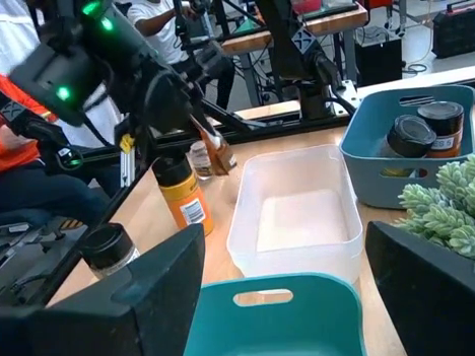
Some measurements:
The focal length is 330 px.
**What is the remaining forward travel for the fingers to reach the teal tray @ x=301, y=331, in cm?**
10.9 cm

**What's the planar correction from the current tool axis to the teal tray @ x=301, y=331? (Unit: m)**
0.029 m to the right / 0.149 m down

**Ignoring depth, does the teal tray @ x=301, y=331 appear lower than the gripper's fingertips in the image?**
yes

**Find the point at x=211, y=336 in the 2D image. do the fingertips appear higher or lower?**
higher

